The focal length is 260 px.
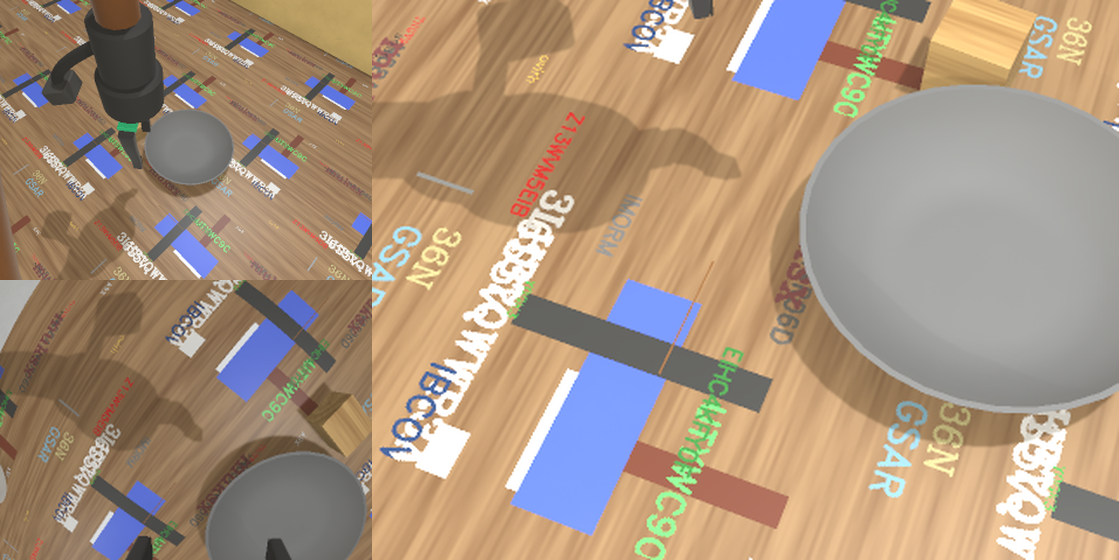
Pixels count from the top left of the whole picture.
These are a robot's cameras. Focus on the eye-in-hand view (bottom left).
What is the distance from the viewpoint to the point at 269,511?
0.27 m

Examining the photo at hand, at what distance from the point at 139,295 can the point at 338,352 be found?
0.709 ft

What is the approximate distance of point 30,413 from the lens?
27.9cm

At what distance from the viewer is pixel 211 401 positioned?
0.849ft

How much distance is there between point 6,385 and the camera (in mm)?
277

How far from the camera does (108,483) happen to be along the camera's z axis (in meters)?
0.28

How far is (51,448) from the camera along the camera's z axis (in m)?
0.28

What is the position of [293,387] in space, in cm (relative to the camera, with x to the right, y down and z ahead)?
(10.9, -3.6, 24.9)

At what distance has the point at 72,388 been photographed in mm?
270

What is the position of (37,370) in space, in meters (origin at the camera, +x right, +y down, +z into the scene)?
(-0.174, -0.062, 0.270)

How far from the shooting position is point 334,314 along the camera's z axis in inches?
9.14
